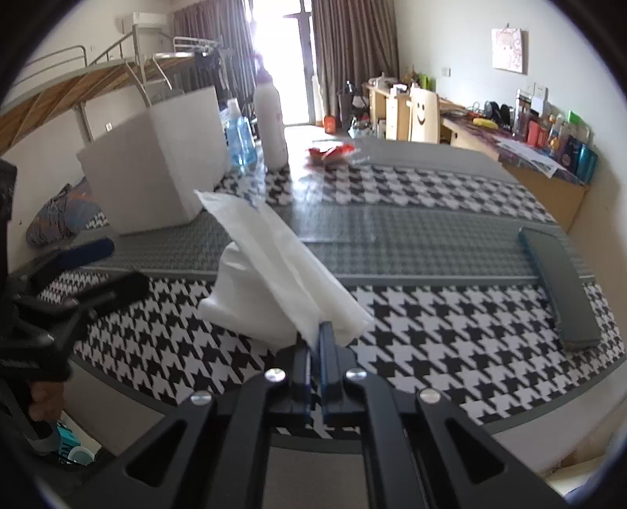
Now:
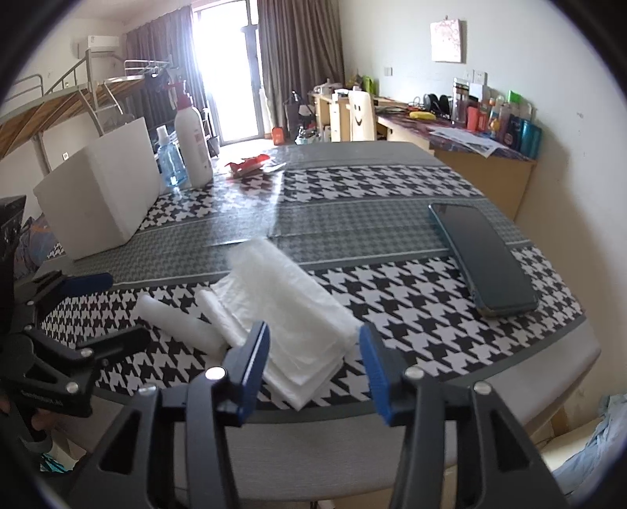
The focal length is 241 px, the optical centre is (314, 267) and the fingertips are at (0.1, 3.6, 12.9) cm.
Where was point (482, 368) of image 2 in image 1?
[543, 404]
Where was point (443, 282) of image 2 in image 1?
[519, 314]
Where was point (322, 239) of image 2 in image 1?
[421, 251]
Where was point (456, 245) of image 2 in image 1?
[545, 273]
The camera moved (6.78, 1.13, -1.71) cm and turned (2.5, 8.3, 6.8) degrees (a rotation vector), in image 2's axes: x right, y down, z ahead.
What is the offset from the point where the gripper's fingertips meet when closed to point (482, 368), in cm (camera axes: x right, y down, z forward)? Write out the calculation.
Match in image 1: (543, 404)
Lens distortion: too large to triangulate
Depth by eye: about 12.7 cm
Right of the camera: about 11.8 cm
Down from the camera: about 7.1 cm
From the fingertips = (right, down, depth) - fingertips = (11.8, 7.1, 12.7) - (0.1, 3.6, 12.9) = (11.7, 3.5, -0.2) cm
Between the fingers? no
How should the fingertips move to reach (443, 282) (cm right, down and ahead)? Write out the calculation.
Match in image 1: (519, 314)
Lens distortion: too large to triangulate
Depth by eye: about 18.7 cm
Right of the camera: about 11.2 cm
Down from the camera: about 1.3 cm
From the fingertips = (right, down, depth) - fingertips = (11.2, 1.3, 18.7) - (0.1, 3.6, 12.9) = (11.1, -2.3, 5.8) cm
Between the fingers? no
